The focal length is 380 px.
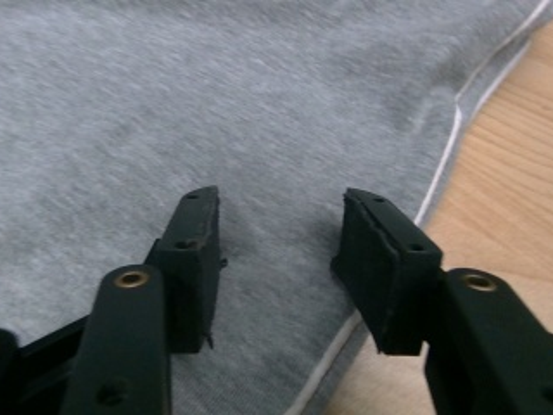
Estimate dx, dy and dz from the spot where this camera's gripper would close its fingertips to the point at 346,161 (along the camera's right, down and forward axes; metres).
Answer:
(0.021, -0.021, 0.006)

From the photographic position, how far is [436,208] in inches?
4.89

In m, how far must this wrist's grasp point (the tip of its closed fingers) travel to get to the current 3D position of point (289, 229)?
0.011

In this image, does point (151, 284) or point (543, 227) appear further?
point (543, 227)

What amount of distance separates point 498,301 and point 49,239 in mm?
100

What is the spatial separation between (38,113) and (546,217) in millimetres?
172

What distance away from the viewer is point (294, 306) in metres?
0.093

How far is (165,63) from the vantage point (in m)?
0.133

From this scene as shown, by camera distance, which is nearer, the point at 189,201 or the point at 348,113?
the point at 189,201

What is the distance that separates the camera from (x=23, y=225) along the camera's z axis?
9.2 centimetres

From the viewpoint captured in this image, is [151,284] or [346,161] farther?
[346,161]

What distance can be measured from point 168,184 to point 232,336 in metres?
0.046

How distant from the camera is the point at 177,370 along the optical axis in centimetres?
8.2

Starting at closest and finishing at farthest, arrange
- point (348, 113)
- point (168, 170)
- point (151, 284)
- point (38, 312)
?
point (151, 284), point (38, 312), point (168, 170), point (348, 113)

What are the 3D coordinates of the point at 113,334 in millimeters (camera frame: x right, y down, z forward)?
(-24, 19, 53)

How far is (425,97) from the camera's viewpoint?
0.137 metres

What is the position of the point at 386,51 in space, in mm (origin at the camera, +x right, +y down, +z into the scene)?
(41, -59, 143)

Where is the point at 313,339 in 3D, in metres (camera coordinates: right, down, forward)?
(0.009, 0.031, 0.089)

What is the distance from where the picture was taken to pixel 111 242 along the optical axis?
0.095 m

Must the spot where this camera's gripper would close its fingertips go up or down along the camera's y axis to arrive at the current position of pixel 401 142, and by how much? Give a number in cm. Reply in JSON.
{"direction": "up", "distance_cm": 2.8}

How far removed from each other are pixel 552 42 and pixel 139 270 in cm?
20.7

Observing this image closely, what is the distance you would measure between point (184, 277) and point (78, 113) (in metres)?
0.077

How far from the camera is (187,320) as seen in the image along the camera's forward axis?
0.239ft

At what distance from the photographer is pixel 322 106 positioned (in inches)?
5.20

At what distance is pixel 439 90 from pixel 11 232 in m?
0.147

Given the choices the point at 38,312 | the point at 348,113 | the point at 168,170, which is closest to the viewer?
the point at 38,312

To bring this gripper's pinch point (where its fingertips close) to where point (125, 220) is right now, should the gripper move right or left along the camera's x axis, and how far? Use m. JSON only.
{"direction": "left", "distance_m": 0.041}
